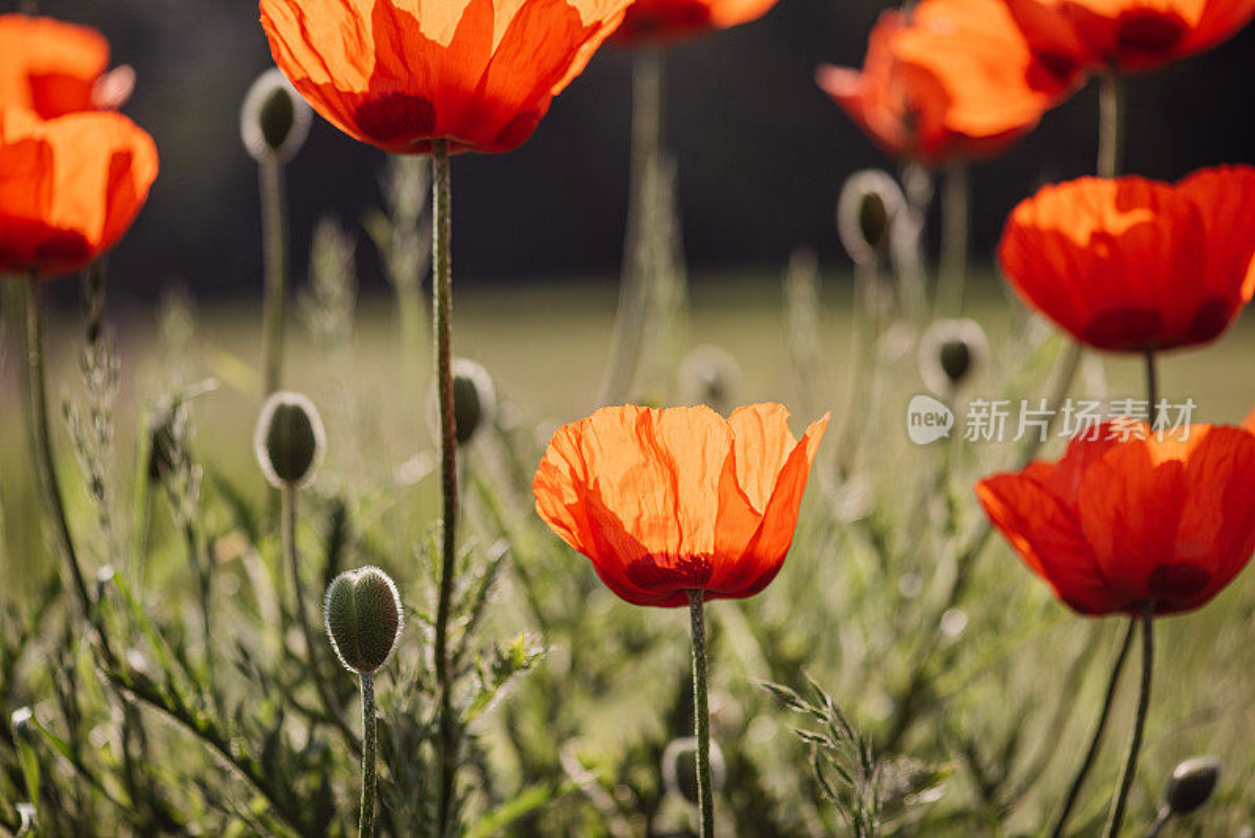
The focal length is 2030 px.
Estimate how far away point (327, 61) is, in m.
0.525
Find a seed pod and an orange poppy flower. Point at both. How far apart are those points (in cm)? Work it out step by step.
Seed pod: pixel (363, 619), depth ≈ 49.3 cm
Orange poppy flower: pixel (676, 496), depth ≈ 50.7 cm
Difference across the image ≈ 8.2 cm
Depth difference = 50.7 − 49.3 = 1.4 cm
Distance = √(difference across the image² + depth difference²) = √(8.2² + 1.4²) = 8.3 cm
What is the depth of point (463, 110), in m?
0.529
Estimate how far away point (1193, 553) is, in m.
0.536
